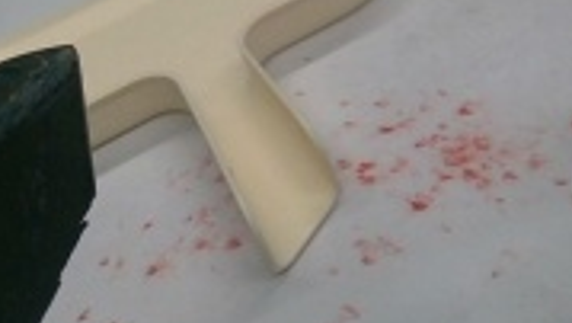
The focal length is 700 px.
**Question:** Quick one: how much further out is the spot at column 215, row 94 than the spot at column 500, row 148?
**Answer:** About 47 mm.

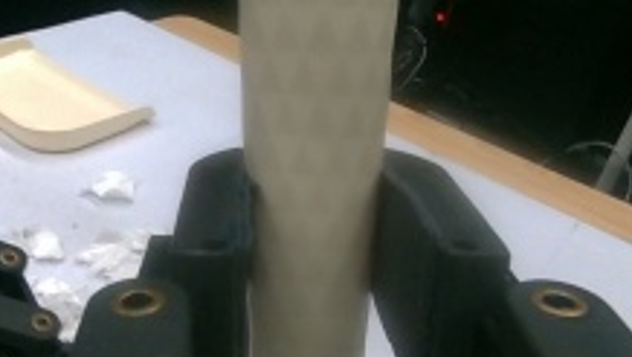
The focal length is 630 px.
**Question:** Quick one: how much further out is the spot at column 468, row 44 than the spot at column 610, row 349?
**Answer:** About 1940 mm.

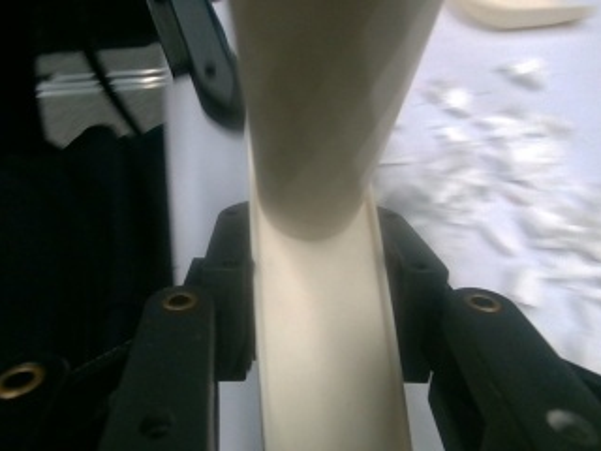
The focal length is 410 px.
**Question:** Quick one: how much further out is the spot at column 423, row 104 than the spot at column 237, row 348?
**Answer:** About 214 mm.

